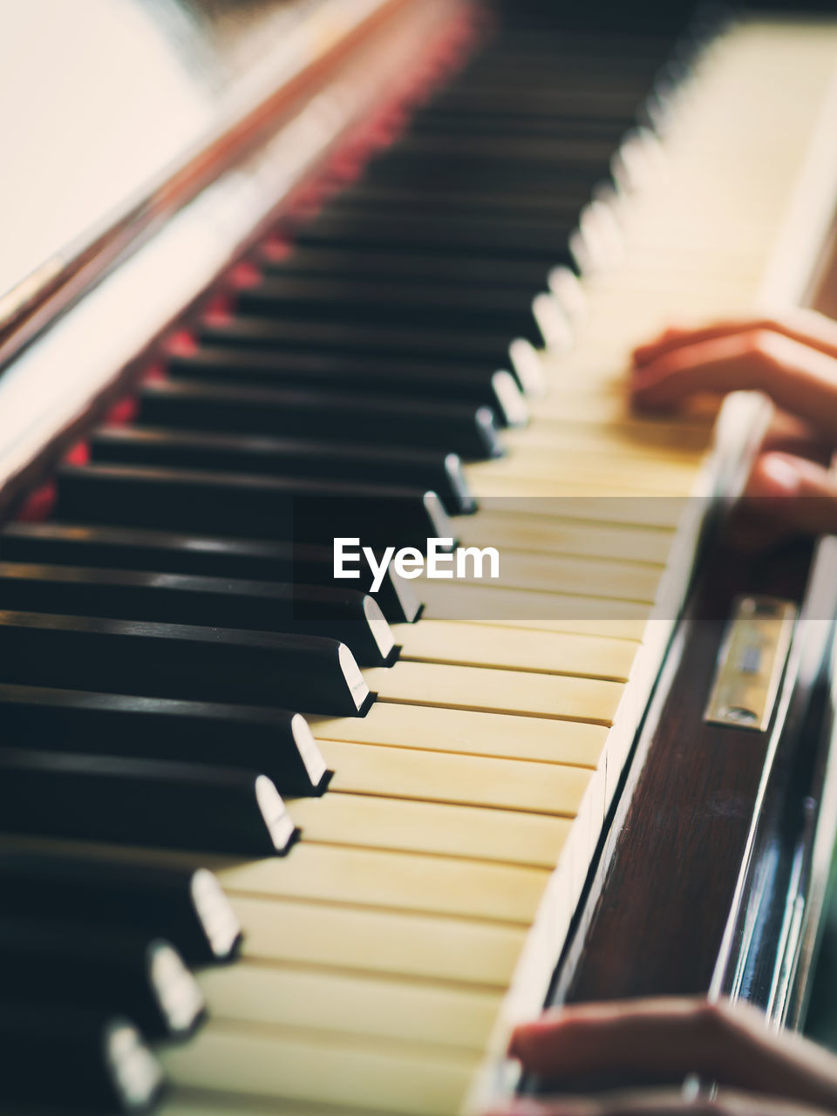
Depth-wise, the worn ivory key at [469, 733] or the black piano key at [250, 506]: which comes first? The closer one is the worn ivory key.
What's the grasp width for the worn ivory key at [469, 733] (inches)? Roughly 0.9 inches.
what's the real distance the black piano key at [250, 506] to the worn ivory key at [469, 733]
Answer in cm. Roughly 8.0 centimeters.
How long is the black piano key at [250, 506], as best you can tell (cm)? About 8.0 centimeters.
